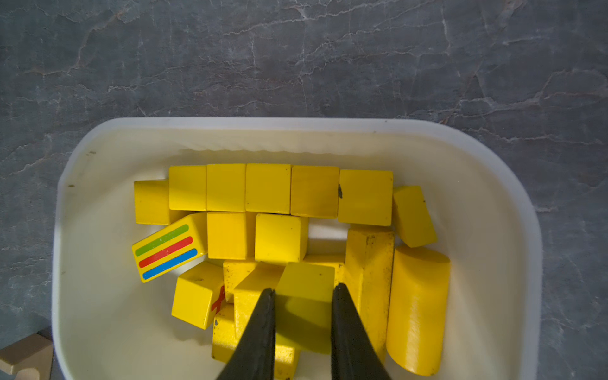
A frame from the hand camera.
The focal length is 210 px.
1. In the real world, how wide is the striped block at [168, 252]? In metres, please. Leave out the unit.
0.028
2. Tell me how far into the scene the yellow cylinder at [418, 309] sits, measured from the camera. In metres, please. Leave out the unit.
0.119
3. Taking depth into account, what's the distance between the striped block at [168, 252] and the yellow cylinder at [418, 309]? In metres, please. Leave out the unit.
0.167
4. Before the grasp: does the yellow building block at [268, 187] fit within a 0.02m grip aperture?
no
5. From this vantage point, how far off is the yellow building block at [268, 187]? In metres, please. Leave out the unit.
0.141
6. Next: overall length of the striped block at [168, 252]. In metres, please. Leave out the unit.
0.059
